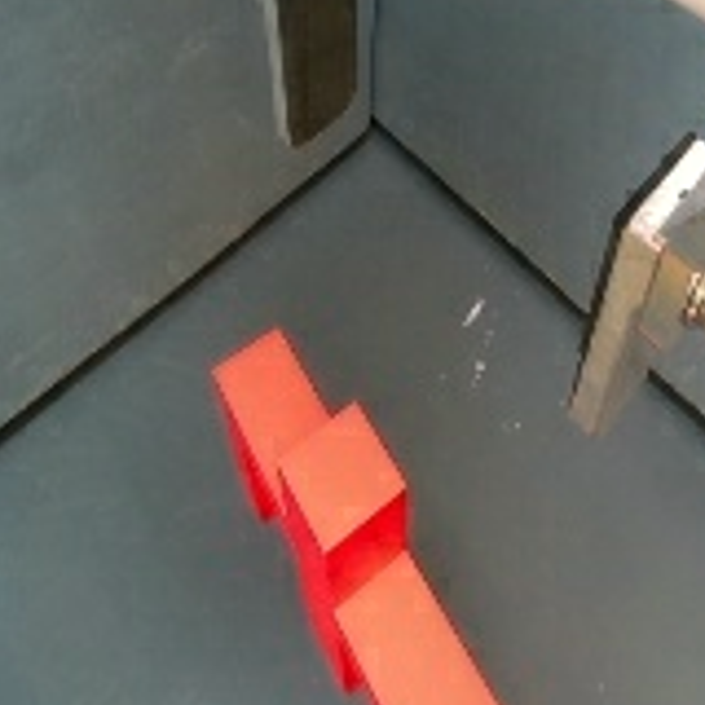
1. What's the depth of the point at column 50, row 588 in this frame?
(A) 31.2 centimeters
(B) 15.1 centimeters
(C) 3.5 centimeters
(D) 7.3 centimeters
A
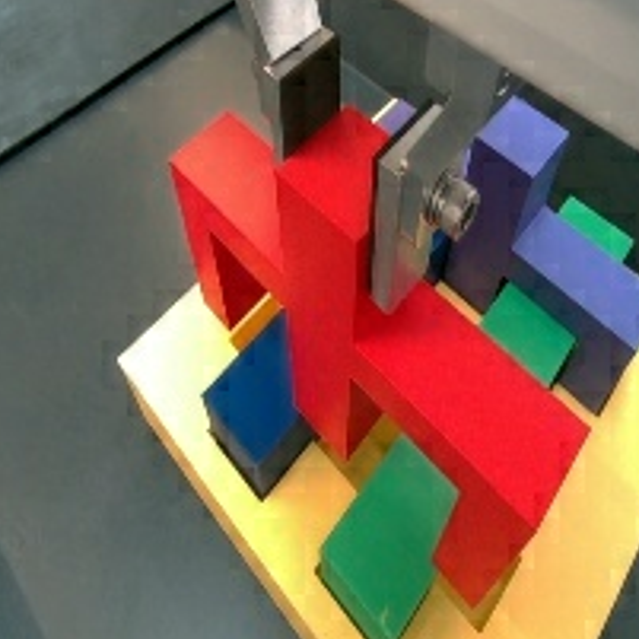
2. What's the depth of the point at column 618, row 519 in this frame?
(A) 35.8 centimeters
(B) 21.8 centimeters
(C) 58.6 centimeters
B
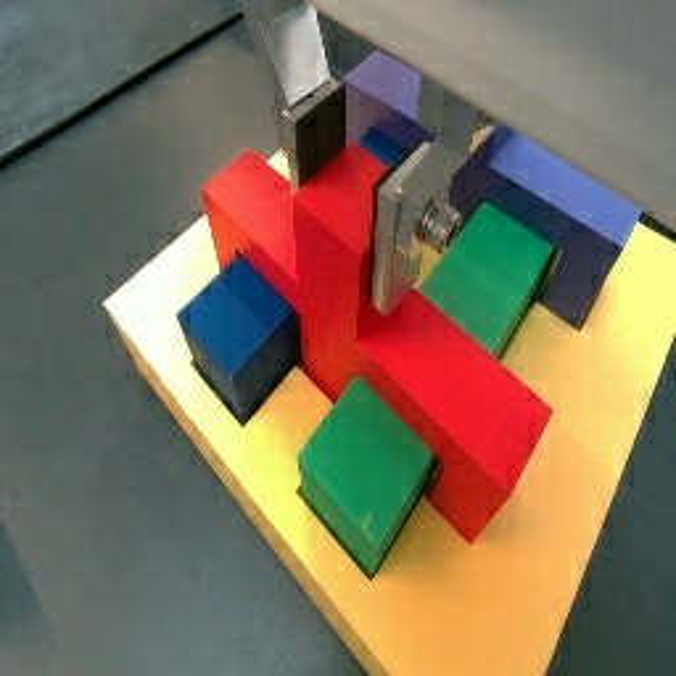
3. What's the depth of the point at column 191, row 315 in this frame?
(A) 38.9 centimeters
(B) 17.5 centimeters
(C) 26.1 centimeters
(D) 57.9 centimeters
B
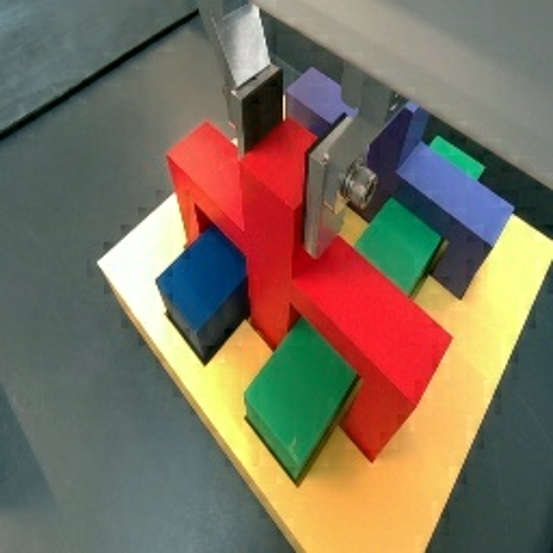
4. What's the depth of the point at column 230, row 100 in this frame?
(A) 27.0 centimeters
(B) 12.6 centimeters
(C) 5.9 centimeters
B
